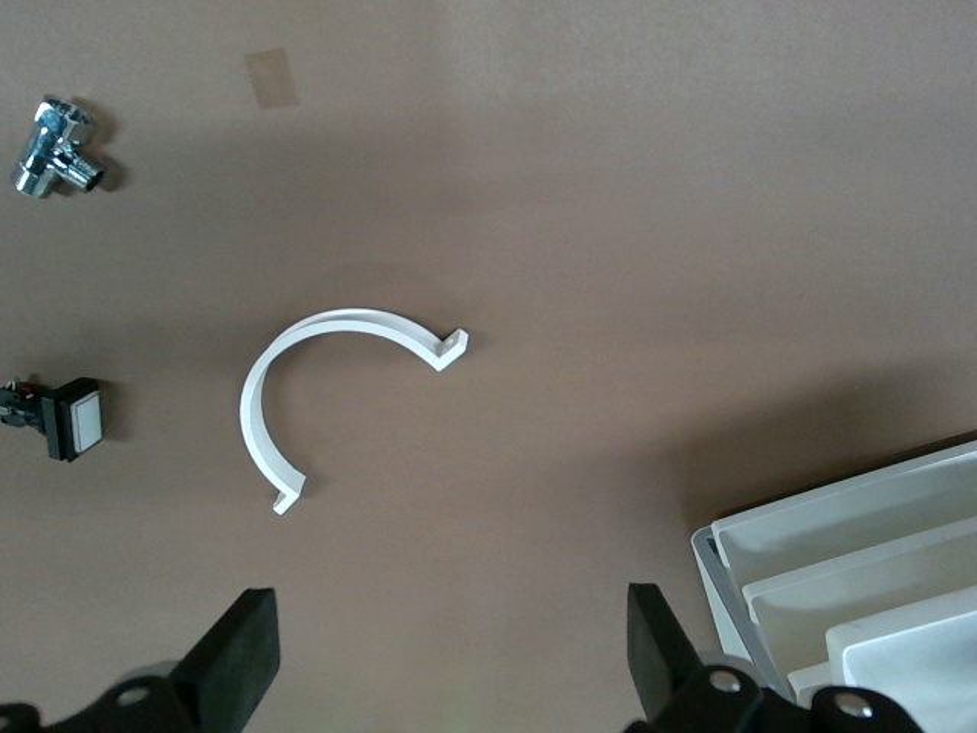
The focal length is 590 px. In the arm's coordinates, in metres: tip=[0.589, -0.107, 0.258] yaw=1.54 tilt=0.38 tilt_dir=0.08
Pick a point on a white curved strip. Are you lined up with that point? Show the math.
White curved strip: at (399, 329)
Spot straight below the gripper: (458, 291)
Gap right in the picture: about -0.039 m
Gap up in the picture: about -0.019 m
Picture right, in the arm's axes = (cos(yaw), sin(yaw)) = (cos(1.54), sin(1.54)) = (0.031, 1.000)
Picture up, in the arm's axes = (-sin(yaw), cos(yaw)) = (-1.000, 0.031)
Move = gap right * picture right + gap up * picture up = -0.039 * (0.031, 1.000) + (-0.019) * (-1.000, 0.031) = (0.018, -0.040) m
Target = tip + move = (0.589, -0.107) + (0.018, -0.040) = (0.607, -0.147) m
Distance to move = sqrt(0.018^2 + (-0.040)^2) = 0.044 m
Lined up (within 0.02 m)? 0.044 >= 0.02, so no
